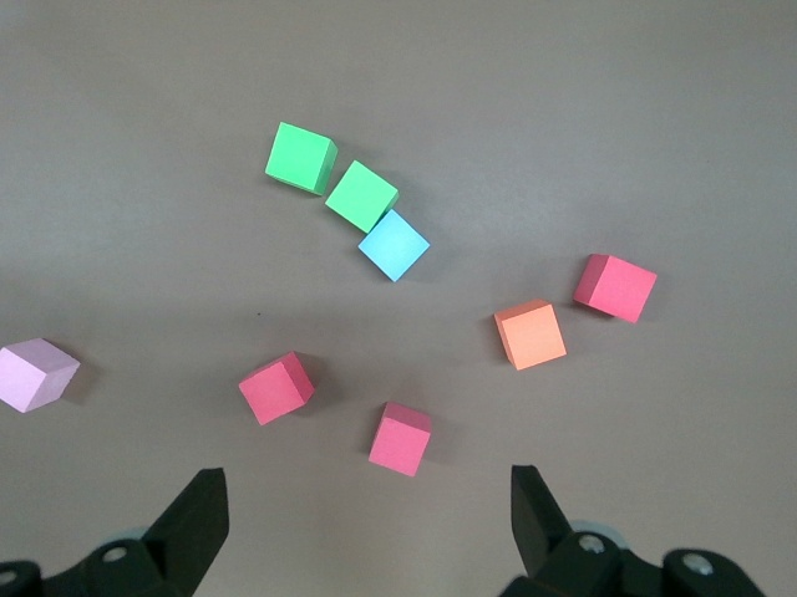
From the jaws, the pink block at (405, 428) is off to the right as seen in the photo.
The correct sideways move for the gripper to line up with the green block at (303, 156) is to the left.
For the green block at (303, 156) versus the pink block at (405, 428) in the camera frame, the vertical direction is up.
